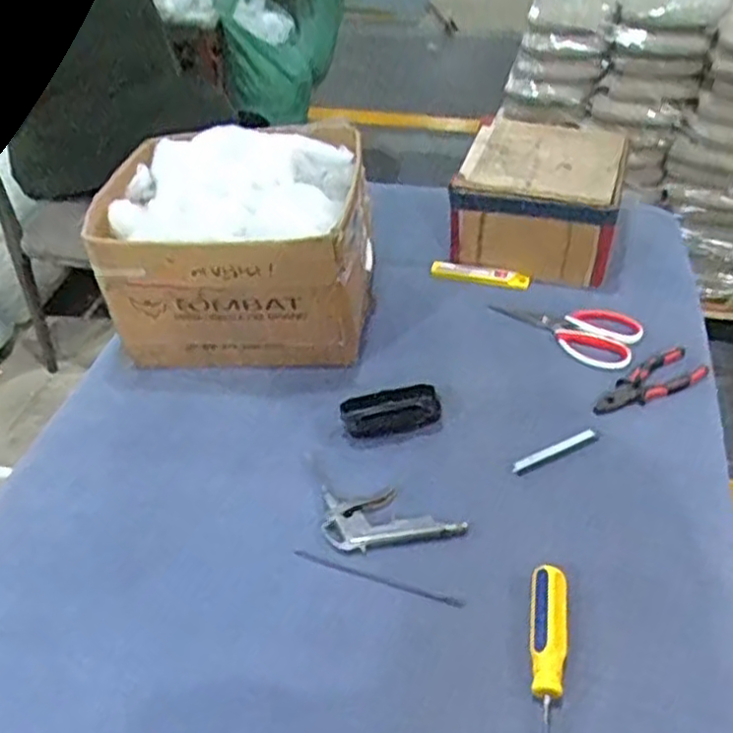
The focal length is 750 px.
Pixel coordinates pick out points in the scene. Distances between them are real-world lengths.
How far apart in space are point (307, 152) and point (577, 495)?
513 mm

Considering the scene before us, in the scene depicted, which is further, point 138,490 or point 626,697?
point 138,490

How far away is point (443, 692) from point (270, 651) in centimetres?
15.7

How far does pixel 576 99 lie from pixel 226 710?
5.228 ft

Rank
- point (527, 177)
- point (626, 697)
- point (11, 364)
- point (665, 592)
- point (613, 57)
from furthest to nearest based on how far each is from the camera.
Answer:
point (11, 364), point (613, 57), point (527, 177), point (665, 592), point (626, 697)

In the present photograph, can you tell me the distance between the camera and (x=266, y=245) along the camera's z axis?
0.794 metres

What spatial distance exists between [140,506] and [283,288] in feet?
0.931

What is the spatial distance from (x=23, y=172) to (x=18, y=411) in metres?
0.679

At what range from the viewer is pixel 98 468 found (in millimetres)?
849

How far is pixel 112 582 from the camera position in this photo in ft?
2.437

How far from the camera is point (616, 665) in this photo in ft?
2.148

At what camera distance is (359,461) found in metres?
0.820

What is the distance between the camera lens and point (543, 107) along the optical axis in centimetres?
190.4

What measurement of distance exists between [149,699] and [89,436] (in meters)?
0.338

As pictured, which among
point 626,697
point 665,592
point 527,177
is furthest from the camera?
point 527,177

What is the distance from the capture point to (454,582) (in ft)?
2.300

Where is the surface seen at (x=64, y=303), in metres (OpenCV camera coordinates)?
(-0.834, -0.173, 2.079)

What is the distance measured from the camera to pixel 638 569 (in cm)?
73.6

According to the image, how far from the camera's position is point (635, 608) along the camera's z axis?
2.301ft

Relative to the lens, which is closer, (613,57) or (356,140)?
(356,140)

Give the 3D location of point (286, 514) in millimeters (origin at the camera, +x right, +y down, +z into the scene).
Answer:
(-83, 153, 776)

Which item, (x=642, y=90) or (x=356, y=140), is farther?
(x=642, y=90)

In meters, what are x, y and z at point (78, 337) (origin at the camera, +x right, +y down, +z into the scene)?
(-0.815, -0.082, 2.129)
